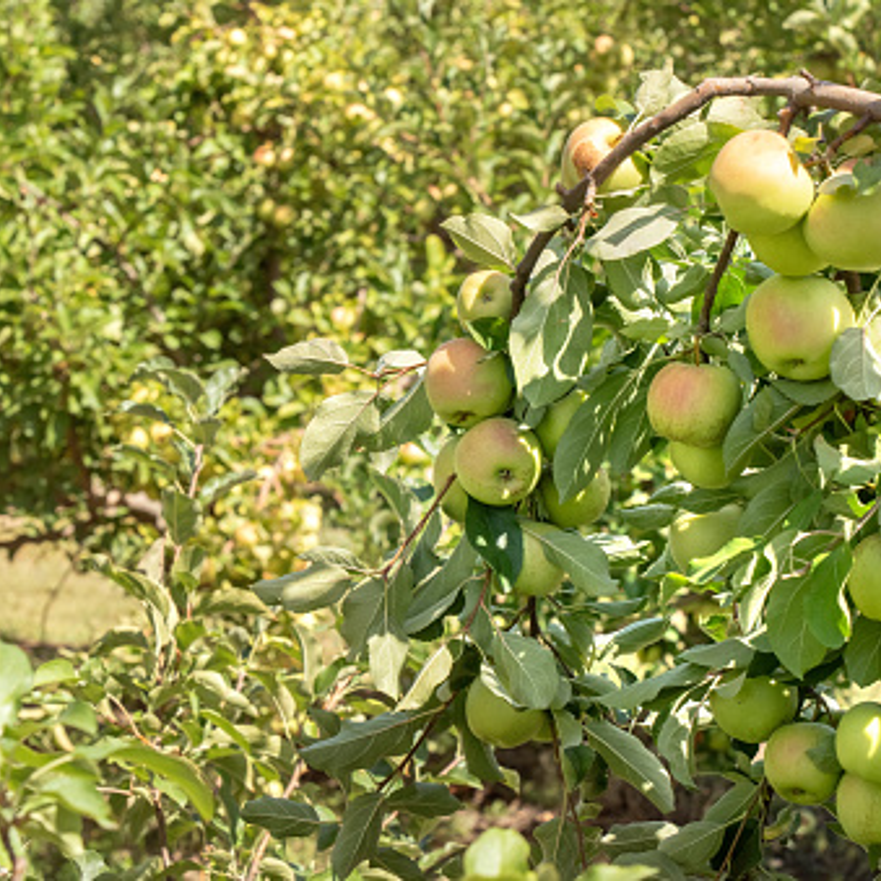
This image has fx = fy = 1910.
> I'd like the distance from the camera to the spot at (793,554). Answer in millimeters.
1408 mm
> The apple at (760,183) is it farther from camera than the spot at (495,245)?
Nope
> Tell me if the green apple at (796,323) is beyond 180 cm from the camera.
Nope
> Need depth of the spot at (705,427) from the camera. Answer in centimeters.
143.8 cm
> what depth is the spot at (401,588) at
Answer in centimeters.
156.8 cm
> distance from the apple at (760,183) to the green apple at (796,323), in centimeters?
11.5 cm
